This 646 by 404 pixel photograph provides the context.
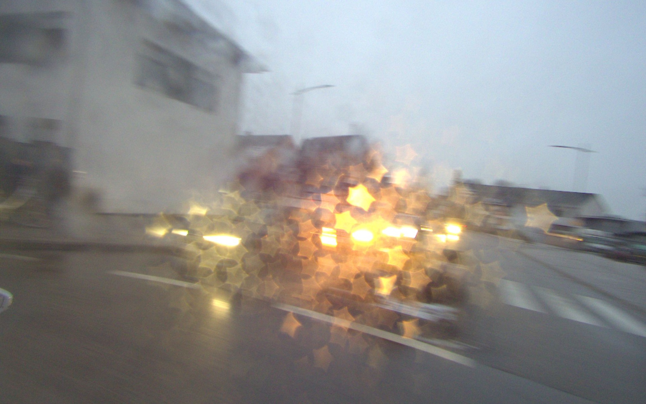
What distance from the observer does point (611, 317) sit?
738 cm

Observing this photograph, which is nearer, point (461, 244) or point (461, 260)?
point (461, 260)

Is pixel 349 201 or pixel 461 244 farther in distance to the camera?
pixel 349 201

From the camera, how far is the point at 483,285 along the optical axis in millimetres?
8723

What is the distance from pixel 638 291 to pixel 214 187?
17.2m

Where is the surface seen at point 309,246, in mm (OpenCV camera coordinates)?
(-376, 828, 8149)

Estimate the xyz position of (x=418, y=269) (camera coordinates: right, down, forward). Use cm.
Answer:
(164, 98, 578)

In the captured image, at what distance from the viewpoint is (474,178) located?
13.1 metres

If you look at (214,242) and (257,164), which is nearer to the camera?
(214,242)

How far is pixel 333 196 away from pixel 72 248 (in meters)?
25.2

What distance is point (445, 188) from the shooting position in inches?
533

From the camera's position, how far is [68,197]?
9.29m

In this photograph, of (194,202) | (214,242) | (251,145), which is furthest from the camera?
(251,145)

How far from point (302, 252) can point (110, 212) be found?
26.3 ft

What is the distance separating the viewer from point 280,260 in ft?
23.8

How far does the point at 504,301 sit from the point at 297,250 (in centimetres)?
468

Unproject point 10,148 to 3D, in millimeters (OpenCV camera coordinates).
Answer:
(-8922, -1697, 9443)

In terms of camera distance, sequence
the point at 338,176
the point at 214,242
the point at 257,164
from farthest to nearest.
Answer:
the point at 257,164 > the point at 338,176 > the point at 214,242

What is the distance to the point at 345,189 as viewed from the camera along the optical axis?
31.0 metres

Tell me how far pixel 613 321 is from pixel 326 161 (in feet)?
96.1

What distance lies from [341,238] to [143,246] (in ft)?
19.6

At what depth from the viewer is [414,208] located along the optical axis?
3813 centimetres

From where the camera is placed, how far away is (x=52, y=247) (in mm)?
6800
